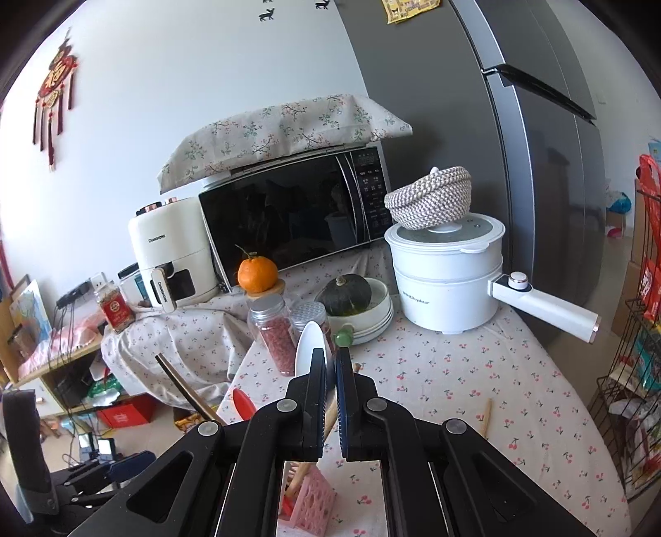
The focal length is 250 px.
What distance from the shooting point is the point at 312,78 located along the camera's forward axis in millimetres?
700

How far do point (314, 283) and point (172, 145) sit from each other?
2.374 feet

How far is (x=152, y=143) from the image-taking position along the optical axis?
637mm

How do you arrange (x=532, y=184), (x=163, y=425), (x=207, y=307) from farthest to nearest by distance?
1. (x=163, y=425)
2. (x=207, y=307)
3. (x=532, y=184)

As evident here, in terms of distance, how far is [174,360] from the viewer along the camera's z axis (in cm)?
58.2

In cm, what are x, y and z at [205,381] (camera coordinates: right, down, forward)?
(-36.2, 25.8, 62.8)

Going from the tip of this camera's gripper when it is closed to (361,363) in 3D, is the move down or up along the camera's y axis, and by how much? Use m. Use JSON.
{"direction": "down", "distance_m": 0.093}

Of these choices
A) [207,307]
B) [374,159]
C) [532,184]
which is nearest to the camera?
[532,184]

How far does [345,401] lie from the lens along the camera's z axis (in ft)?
0.278

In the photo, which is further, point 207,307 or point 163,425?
point 163,425

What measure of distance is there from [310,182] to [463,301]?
0.410 m

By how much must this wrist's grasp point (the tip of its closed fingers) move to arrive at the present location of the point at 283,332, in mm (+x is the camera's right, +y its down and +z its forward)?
(-81, 32, 279)

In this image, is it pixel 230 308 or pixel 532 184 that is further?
pixel 230 308

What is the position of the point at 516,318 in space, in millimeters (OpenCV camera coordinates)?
(368, 55, 410)

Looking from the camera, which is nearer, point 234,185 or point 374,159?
point 234,185

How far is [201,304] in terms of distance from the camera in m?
0.615

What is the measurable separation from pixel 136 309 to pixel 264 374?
1.626ft

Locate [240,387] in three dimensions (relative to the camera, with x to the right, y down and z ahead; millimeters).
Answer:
(-175, 184, 439)

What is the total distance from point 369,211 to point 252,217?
28.1 centimetres

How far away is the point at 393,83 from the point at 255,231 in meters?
0.638

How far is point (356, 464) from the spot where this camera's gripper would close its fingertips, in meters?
0.231

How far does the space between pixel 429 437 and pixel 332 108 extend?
621 millimetres

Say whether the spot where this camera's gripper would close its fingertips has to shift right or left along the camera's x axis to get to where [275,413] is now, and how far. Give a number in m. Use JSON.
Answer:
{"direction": "left", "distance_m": 0.020}

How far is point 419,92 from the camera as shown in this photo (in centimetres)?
51.8

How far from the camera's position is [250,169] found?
0.503 meters

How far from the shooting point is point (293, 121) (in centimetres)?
46.7

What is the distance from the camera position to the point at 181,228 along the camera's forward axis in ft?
1.837
